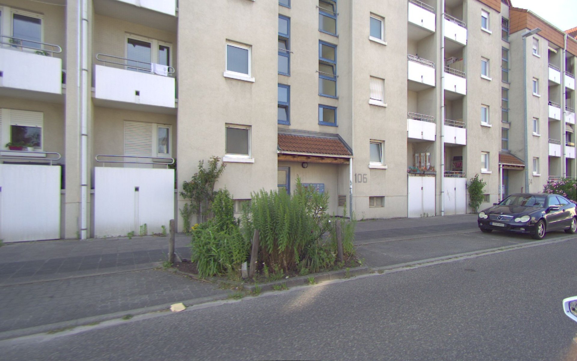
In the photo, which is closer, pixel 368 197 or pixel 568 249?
pixel 568 249

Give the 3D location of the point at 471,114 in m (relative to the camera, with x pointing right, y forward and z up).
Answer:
(10.70, 17.54, 3.89)

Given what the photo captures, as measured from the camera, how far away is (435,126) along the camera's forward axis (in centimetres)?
1579

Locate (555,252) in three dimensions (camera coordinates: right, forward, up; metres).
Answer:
(6.35, 7.10, -1.61)

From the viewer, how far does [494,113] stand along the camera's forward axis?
1886cm

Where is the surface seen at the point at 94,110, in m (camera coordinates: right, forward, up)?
(-6.09, 9.16, 2.13)

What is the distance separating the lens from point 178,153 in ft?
30.4

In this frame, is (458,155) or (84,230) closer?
(84,230)

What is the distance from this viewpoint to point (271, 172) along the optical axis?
10.9 m

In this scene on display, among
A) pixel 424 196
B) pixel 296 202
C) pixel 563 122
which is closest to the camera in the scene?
pixel 296 202

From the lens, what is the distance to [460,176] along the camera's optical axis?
55.4ft

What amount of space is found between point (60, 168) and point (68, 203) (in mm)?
1040

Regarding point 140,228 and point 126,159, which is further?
point 126,159

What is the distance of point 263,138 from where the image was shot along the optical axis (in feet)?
35.2

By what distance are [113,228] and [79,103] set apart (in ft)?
11.1

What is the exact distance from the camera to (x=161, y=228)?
29.1 feet

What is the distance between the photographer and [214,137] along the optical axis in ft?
32.3

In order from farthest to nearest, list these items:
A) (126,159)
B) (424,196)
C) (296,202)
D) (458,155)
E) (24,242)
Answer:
(458,155) → (424,196) → (126,159) → (24,242) → (296,202)

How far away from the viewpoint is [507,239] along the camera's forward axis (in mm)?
8799

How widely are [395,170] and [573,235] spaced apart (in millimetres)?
6566

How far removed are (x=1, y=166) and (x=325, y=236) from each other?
8.46 metres

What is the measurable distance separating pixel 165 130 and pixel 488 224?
37.7ft

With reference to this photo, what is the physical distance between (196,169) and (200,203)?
109 centimetres
